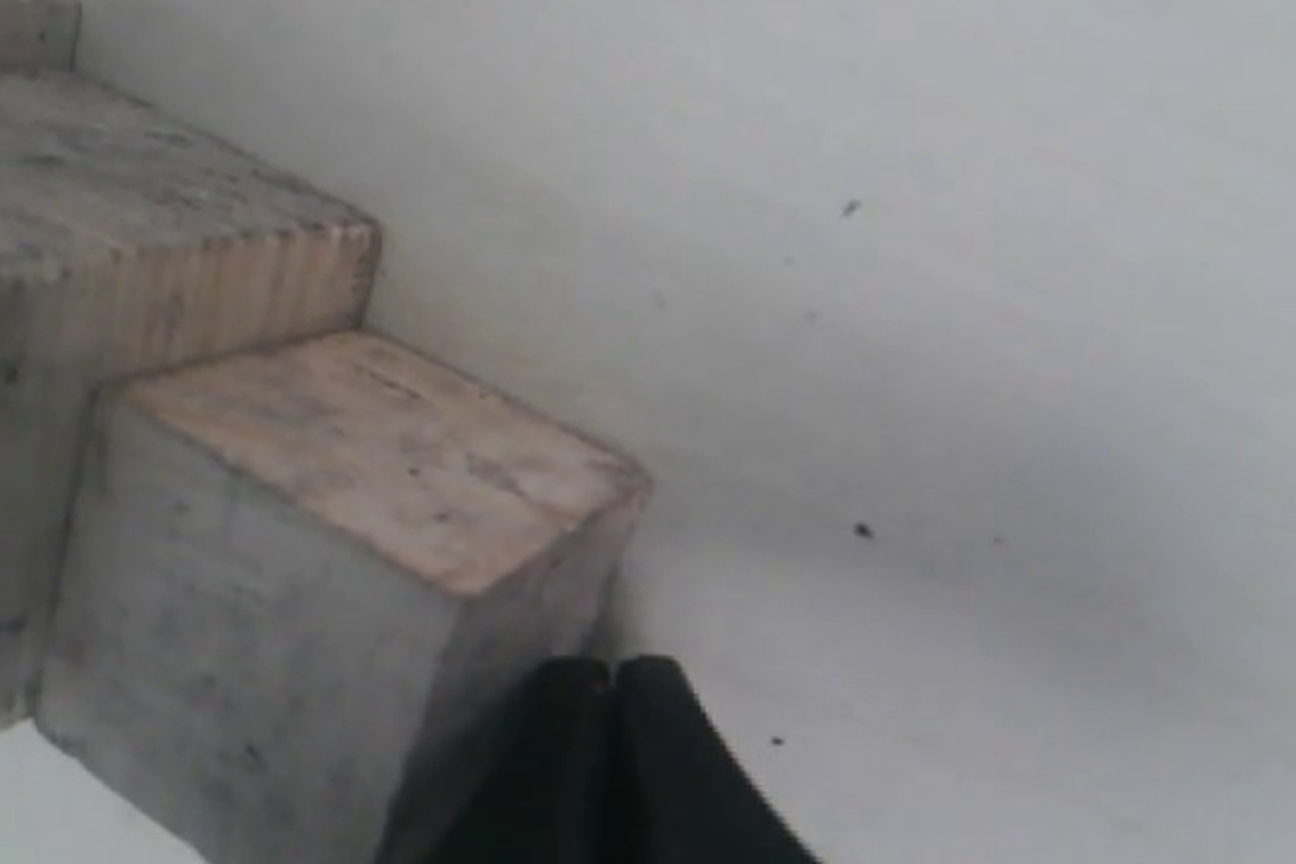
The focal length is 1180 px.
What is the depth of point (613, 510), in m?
0.116
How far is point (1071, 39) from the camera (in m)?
0.099
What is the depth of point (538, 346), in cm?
12.7
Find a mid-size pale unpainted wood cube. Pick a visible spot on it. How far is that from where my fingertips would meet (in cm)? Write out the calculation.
Where the fingertips would meet: at (600, 729), depth ~ 12.0 cm
Mid-size pale unpainted wood cube: at (334, 546), depth ~ 9.5 cm
Forward = object depth - fingertip depth = 9.5 - 12.0 = -2.5 cm
Right of the fingertips ~ -2.1 cm
Down from the fingertips ~ -2.1 cm
Total distance = sqrt(forward**2 + right**2 + down**2) = sqrt((-2.5)**2 + (-2.1)**2 + (-2.1)**2) = 3.9 cm
